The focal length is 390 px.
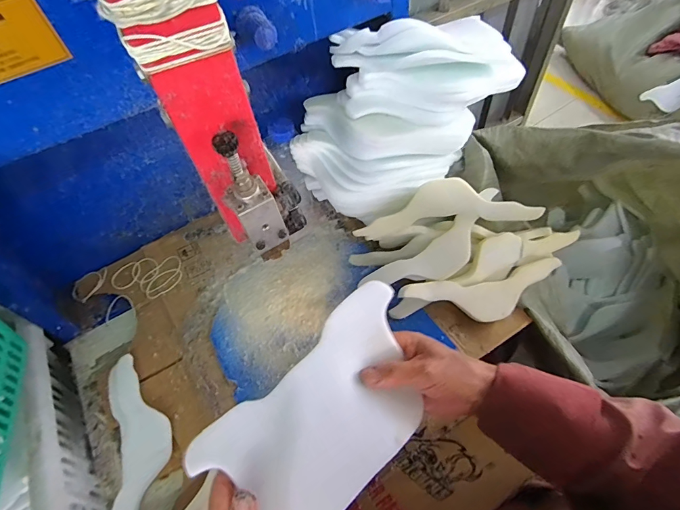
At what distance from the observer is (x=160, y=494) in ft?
1.63

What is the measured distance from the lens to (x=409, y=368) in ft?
1.20

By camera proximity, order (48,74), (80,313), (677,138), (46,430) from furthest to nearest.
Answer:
(80,313) → (677,138) → (46,430) → (48,74)

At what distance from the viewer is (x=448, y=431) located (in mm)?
580

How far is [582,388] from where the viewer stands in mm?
368

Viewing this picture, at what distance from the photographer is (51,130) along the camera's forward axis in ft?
1.34

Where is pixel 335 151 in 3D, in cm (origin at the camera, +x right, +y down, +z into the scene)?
(-0.7, -15.5, 58.0)

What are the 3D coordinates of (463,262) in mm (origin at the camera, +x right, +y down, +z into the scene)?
(185, 12, 578)

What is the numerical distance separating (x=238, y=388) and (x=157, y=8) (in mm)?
473

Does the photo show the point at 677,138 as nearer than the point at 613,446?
No

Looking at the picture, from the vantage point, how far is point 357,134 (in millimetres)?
522

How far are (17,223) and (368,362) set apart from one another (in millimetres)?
555

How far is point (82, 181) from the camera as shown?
0.57 metres

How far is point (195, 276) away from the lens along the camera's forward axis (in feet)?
2.20

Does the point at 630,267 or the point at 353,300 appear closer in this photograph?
the point at 353,300

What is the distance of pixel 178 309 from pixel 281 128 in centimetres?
33.9

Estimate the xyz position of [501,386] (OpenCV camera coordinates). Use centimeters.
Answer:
(15.2, 12.4, 36.5)

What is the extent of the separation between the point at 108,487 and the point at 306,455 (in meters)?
0.34

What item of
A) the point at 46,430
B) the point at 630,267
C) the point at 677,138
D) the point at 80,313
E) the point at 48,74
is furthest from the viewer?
the point at 630,267

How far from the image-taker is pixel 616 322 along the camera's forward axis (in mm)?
923

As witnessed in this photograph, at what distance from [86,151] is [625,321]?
3.761 ft

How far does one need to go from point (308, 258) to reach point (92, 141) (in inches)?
13.96
